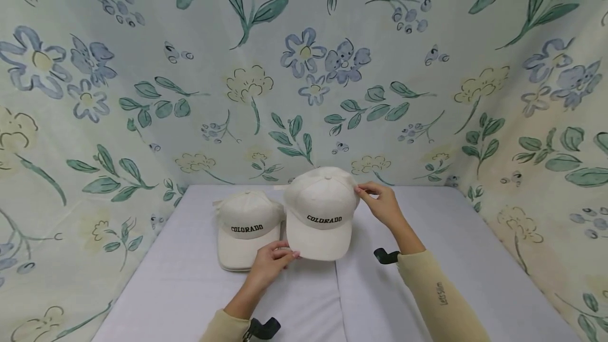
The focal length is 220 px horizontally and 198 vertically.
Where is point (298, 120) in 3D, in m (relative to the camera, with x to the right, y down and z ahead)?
(-0.004, -0.161, 0.646)

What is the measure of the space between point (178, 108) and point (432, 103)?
0.695m

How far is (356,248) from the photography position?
2.073 ft

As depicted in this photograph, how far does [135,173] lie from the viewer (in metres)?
0.586

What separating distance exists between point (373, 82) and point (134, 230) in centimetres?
75.0

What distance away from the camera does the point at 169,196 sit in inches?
28.32

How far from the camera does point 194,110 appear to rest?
1.997ft

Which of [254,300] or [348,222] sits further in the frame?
[348,222]

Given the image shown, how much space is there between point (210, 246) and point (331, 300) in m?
0.367

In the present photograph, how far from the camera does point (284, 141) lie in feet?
2.272

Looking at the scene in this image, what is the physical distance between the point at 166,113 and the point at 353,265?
687mm

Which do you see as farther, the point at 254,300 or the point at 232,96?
the point at 232,96

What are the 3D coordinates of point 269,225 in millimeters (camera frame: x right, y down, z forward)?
(-80, 162, 597)

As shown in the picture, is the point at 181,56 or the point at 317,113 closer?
the point at 181,56

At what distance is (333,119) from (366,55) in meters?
0.190

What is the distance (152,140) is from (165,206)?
231 mm

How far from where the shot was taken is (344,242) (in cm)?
54.9

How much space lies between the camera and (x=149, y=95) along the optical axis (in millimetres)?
586

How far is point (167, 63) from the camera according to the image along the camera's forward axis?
521 mm

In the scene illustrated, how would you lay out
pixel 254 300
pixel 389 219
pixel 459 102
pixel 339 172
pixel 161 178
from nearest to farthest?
1. pixel 254 300
2. pixel 389 219
3. pixel 339 172
4. pixel 459 102
5. pixel 161 178

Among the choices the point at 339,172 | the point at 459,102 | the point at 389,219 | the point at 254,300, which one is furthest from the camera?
the point at 459,102

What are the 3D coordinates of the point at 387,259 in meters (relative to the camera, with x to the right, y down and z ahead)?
(0.194, 0.218, 0.495)

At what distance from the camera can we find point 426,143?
27.68 inches
